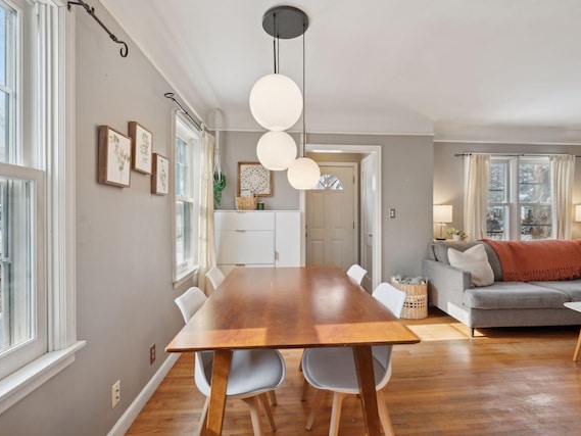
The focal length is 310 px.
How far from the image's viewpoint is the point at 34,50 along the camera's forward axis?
1.22 metres

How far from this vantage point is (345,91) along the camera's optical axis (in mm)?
3099

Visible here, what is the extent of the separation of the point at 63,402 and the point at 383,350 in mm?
1432

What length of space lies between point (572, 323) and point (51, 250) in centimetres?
421

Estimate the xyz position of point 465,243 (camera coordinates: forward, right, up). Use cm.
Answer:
(369, 216, -31)

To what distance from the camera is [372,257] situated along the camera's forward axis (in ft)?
13.7

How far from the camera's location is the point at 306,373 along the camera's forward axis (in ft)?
4.80

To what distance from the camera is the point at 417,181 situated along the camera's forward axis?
395cm

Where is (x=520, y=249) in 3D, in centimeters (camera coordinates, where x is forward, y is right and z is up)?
(361, 281, -39)

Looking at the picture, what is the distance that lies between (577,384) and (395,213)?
7.61 feet

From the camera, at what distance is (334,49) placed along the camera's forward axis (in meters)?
2.30

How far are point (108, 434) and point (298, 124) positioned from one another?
339 cm

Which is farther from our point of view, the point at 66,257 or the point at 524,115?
the point at 524,115

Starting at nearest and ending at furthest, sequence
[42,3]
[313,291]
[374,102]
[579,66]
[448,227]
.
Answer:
[42,3], [313,291], [579,66], [374,102], [448,227]

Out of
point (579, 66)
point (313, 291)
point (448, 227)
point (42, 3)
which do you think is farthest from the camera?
point (448, 227)

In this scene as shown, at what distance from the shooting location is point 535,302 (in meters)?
2.91

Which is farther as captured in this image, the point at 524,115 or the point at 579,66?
the point at 524,115

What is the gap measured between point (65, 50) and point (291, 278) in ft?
5.79

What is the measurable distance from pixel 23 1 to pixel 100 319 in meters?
1.35

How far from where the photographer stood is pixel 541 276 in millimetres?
3434

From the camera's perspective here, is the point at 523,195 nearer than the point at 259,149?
No

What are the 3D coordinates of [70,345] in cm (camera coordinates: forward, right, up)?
(130, -90, -53)

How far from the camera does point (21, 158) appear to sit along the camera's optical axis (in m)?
1.19
